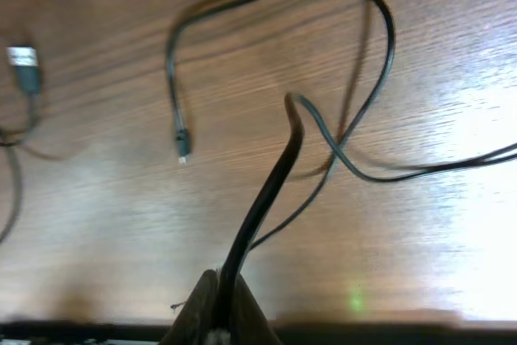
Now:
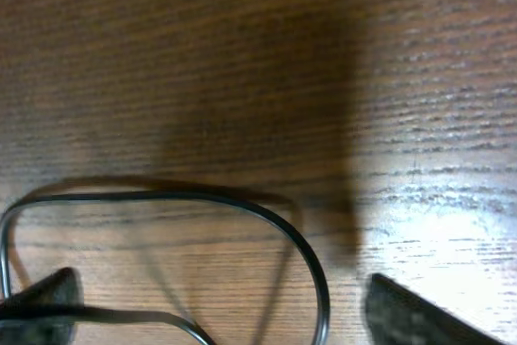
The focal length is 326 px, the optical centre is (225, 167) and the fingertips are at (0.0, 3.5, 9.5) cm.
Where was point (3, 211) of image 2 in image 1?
[166, 39]
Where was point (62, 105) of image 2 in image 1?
out of view
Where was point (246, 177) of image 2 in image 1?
out of view
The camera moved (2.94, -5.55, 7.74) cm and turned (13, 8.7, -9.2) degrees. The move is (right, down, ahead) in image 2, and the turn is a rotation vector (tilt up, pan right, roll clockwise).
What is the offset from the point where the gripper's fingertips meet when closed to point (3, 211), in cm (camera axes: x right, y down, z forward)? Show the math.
Match in image 1: (166, 39)
Lens distortion: small
Without the rotation = (166, 39) rotated by (-13, -8.7, 9.2) degrees = (134, 104)
Shift in x = 134 - 3 = 131 px
Pixels from centre = 134 - 225 = -91 px
Depth = (focal length × move right - pixels from centre × move ahead) / shift = (326 × 2.94 - (-91) × 7.74) / 131 = (958.44 - (-704.34)) / 131 = 1662.78 / 131 = 12.7 cm
Right of the camera = (x - centre x) × depth / focal length = (3 - 225) × 12.7 / 326 = -8.6 cm
Down from the camera = (y - centre y) × depth / focal length = (211 - 167) × 12.7 / 326 = 1.7 cm
Offset = (right, down, depth) - fingertips = (-8.6, 1.7, 12.7) - (0.0, 3.5, 9.5) = (-8.6, -1.8, 3.2) cm
Is that point where the fingertips would close? no
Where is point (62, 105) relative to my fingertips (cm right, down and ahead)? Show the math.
Match in image 1: out of view, so can't triangulate
Depth ≈ 10.0 cm
Right of the camera = (x - centre x) × depth / focal length = (62 - 225) × 10.0 / 326 = -5.0 cm
Down from the camera = (y - centre y) × depth / focal length = (105 - 167) × 10.0 / 326 = -1.9 cm
Offset = (right, down, depth) - fingertips = (-5.0, -1.9, 10.0) - (0.0, 3.5, 9.5) = (-5.0, -5.4, 0.5) cm
Is that point where the fingertips would close? no
